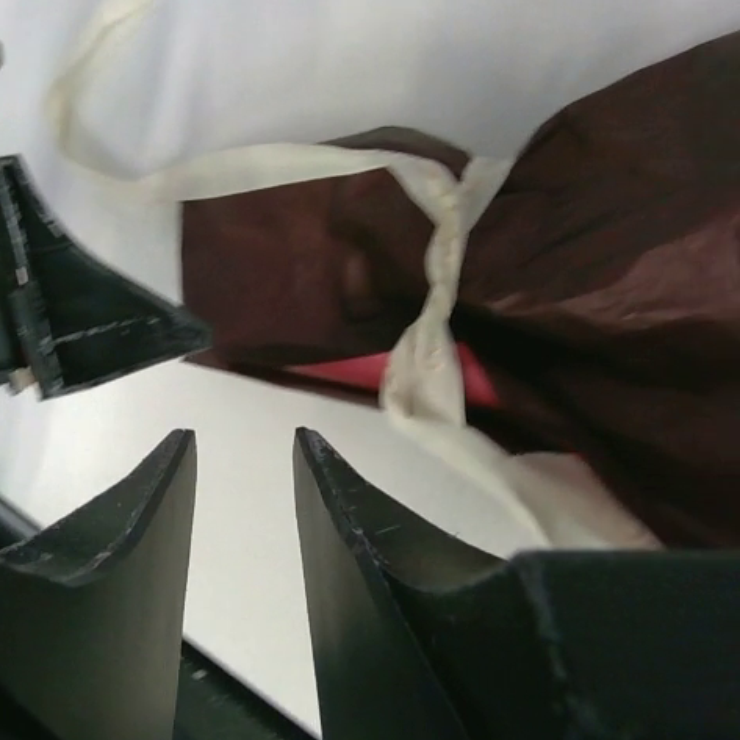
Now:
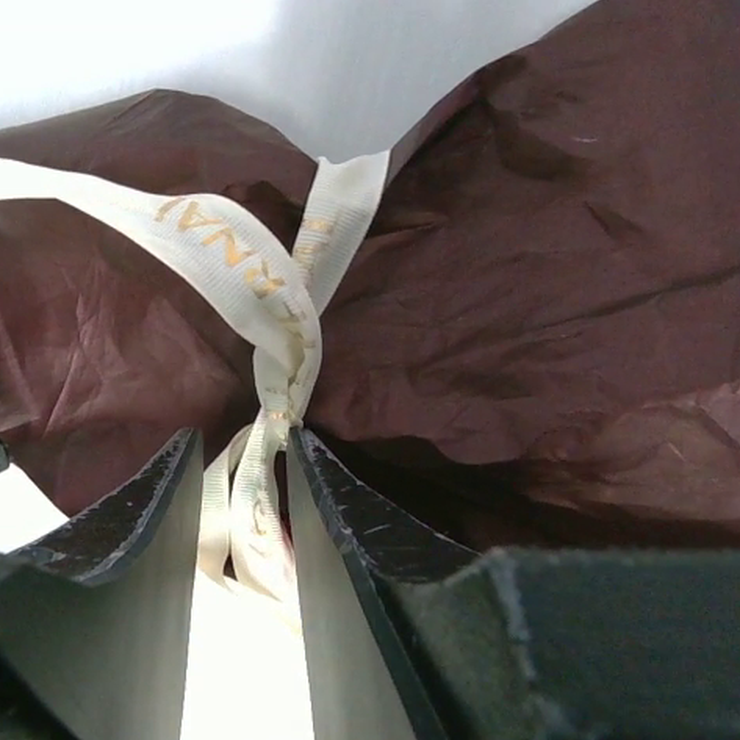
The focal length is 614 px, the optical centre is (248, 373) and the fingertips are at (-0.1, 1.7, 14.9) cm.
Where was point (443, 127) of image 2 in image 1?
[544, 137]
